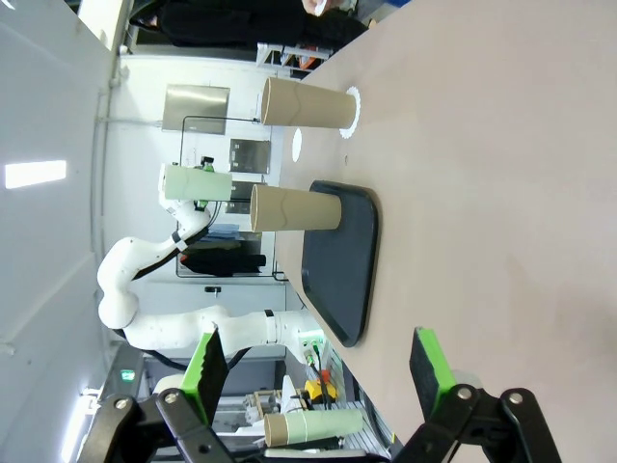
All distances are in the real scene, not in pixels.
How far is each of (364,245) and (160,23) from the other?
2229 mm

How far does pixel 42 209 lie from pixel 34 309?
81.3 cm

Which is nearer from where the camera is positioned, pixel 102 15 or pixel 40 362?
pixel 40 362

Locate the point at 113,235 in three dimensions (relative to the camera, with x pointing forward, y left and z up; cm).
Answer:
(388.2, 246.0, 8.4)

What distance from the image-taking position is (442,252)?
1.171 ft

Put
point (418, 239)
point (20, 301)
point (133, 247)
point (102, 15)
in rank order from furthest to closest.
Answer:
point (102, 15), point (20, 301), point (133, 247), point (418, 239)

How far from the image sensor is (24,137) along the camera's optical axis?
5.890 feet

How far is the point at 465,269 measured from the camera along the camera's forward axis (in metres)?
0.32

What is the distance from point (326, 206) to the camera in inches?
24.40

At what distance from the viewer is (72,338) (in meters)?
2.99

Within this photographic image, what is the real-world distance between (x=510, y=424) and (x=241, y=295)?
4650mm

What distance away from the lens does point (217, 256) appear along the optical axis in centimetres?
427.6

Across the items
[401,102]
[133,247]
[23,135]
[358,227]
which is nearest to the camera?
[401,102]

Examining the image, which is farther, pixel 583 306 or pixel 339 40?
pixel 339 40

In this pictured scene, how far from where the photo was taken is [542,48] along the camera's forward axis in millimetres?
211

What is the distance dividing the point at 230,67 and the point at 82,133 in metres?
1.96

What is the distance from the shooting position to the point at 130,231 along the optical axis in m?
3.95

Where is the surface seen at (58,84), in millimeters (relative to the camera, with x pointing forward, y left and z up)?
(2133, 2087, 1307)

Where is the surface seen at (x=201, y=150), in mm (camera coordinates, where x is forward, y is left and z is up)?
(4013, 1334, 1113)

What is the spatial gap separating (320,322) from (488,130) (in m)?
0.53

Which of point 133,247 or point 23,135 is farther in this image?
point 23,135

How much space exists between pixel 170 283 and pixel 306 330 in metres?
3.67

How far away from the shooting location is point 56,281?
8.517ft
